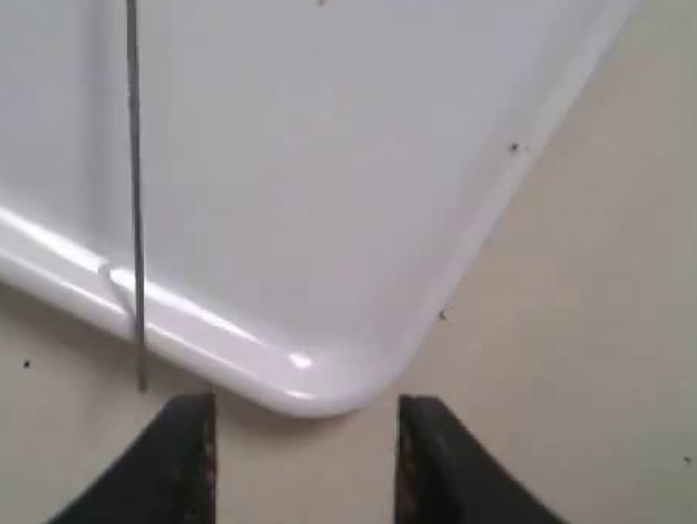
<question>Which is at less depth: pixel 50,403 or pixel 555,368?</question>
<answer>Pixel 50,403.</answer>
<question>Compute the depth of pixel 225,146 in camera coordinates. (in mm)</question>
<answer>206 mm.</answer>
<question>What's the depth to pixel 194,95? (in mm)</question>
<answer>201 mm.</answer>
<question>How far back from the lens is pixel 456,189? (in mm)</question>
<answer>227 mm.</answer>
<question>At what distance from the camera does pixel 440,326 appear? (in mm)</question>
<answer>236 mm.</answer>
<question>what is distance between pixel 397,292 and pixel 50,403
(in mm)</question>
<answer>104 mm.</answer>
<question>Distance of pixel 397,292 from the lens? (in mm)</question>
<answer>229 mm.</answer>
